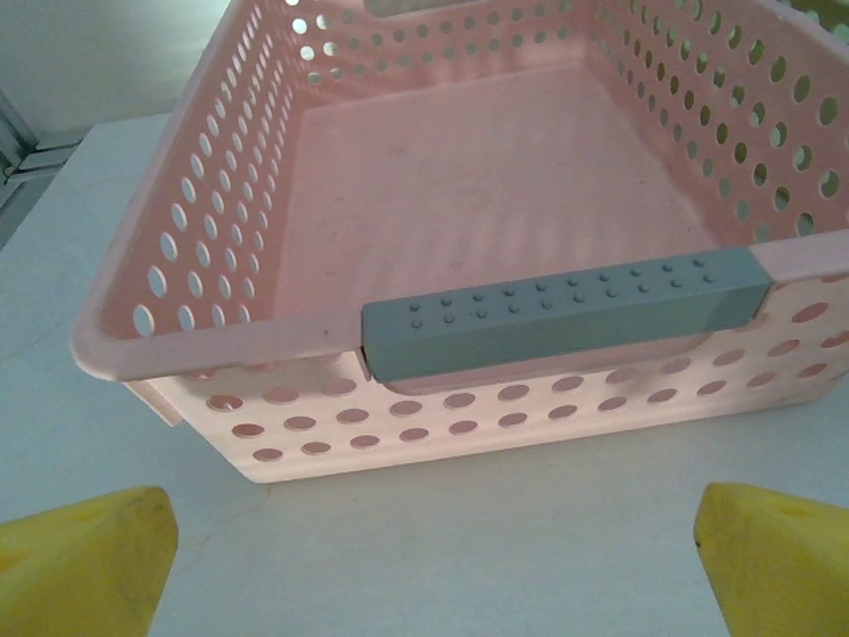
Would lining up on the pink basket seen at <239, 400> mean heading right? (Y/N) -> N
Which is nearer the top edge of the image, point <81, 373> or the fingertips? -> point <81, 373>
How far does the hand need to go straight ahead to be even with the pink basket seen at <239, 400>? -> 1.3 inches
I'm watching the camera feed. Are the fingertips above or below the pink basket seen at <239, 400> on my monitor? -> below
